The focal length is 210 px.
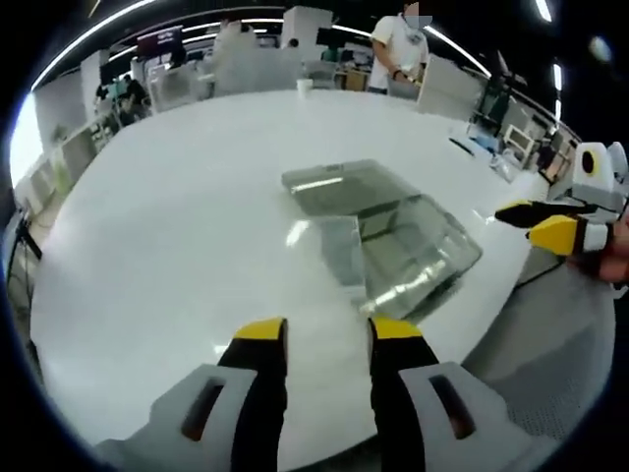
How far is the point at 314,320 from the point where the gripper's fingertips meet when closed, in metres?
0.068

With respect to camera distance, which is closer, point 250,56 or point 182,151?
point 182,151

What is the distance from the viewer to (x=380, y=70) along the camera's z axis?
3.988 ft

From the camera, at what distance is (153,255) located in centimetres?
20.0

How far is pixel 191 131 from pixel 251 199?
16.02 inches

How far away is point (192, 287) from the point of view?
184mm

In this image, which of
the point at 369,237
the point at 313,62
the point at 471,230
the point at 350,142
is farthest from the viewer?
the point at 313,62

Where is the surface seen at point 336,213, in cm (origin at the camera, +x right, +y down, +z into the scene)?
(1.5, -1.8, 23.8)

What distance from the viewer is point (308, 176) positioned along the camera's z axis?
292mm

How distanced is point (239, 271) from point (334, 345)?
12.2 cm

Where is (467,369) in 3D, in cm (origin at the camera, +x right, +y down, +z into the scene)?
(15.4, 14.9, 14.4)

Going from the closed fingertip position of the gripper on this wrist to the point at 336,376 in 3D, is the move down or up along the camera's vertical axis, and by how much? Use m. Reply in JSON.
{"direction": "down", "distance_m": 0.075}

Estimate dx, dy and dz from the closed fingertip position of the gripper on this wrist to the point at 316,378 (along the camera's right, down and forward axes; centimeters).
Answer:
(-0.3, 7.5, 2.0)

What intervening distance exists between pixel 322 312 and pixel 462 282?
185 mm

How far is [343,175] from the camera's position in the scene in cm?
30.8

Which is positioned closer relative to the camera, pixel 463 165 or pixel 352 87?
pixel 463 165

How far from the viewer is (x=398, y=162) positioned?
0.418m

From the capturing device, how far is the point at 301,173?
0.961 feet

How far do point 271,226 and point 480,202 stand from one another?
430 mm

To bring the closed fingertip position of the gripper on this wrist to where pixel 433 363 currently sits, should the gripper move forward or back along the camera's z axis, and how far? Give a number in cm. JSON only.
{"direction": "back", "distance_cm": 6.7}

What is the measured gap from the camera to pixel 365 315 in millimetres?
190

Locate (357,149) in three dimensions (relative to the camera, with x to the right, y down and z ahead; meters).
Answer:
(0.075, -0.174, 0.431)

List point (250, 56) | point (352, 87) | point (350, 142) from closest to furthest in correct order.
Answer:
point (350, 142) < point (250, 56) < point (352, 87)

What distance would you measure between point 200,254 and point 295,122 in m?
0.450

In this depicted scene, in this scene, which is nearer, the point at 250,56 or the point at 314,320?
the point at 314,320

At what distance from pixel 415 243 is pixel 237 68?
1227 mm

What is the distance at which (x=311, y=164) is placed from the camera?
1.193 feet
